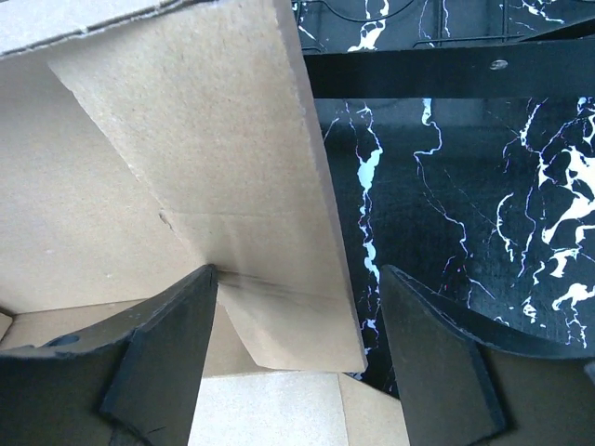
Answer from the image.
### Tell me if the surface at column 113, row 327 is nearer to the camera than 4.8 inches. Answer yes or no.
yes

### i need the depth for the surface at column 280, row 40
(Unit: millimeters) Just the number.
79

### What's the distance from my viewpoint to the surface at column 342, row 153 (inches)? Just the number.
9.7

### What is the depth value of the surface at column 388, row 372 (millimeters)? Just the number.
216

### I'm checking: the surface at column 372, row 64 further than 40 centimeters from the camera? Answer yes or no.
no

